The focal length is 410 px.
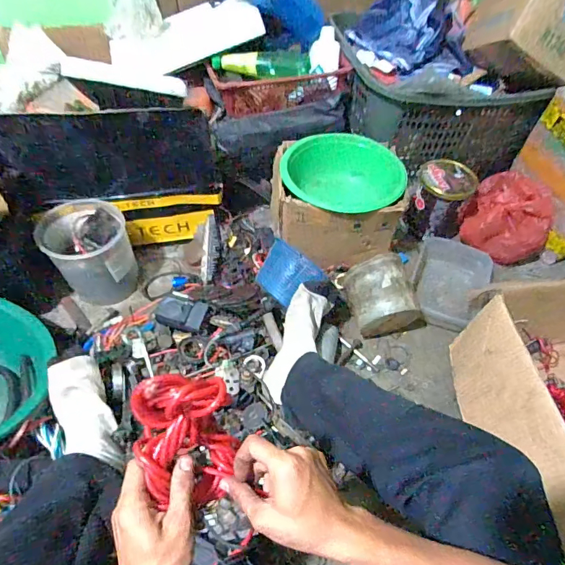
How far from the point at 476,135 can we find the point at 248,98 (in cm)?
57.2

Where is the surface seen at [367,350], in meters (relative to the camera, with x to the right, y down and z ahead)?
(0.192, 0.159, 0.905)

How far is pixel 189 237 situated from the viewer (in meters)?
1.082

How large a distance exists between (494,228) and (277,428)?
741 millimetres

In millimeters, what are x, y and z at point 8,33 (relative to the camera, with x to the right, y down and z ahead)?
(-587, -526, 1031)

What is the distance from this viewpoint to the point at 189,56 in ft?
3.242

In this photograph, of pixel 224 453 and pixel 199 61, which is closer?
pixel 224 453

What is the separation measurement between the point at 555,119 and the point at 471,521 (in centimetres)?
96.7

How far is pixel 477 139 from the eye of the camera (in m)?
1.078

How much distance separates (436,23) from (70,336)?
116.0cm

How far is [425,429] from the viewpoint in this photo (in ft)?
1.815

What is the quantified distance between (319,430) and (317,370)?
105mm

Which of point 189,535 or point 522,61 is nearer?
point 189,535

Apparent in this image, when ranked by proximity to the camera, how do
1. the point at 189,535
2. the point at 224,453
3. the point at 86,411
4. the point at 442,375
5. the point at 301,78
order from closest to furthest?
1. the point at 189,535
2. the point at 224,453
3. the point at 86,411
4. the point at 442,375
5. the point at 301,78

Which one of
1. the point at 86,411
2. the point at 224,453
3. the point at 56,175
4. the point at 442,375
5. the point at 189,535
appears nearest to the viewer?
the point at 189,535

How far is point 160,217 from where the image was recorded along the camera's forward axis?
1.046 metres

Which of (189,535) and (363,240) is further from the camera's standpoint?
(363,240)

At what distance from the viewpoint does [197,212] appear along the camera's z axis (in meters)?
1.064

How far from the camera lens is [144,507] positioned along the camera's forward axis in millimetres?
339

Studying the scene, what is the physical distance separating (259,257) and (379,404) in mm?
482

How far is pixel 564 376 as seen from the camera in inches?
32.89

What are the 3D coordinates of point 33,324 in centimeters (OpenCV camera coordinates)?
(-47.4, 9.0, 82.5)

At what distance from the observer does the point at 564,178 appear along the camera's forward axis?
101.0cm
